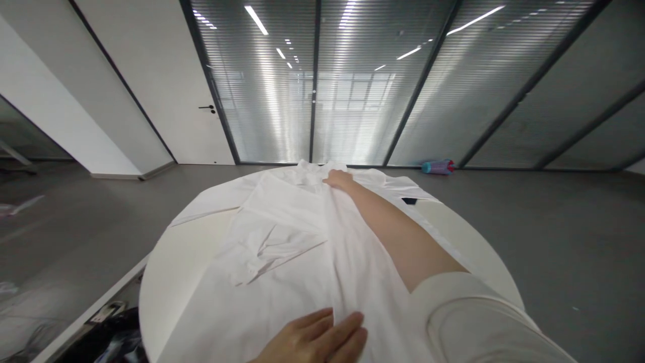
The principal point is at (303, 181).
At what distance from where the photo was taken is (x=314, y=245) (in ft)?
1.146

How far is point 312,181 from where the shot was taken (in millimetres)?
606

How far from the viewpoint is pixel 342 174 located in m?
0.507

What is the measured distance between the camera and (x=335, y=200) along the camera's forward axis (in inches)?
17.93

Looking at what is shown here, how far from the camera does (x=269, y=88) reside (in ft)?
10.656

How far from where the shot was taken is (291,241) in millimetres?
361

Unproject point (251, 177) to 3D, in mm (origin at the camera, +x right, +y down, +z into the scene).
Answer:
(-204, -23, 626)

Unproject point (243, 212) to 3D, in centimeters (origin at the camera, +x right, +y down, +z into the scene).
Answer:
(-17.1, 11.5, 45.3)

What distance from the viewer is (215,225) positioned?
417 mm

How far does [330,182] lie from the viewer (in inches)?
20.69

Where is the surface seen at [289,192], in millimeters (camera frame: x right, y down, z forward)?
(-49, 48, 529)

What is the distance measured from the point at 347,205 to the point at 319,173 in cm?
27.8

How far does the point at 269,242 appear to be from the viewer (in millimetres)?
358
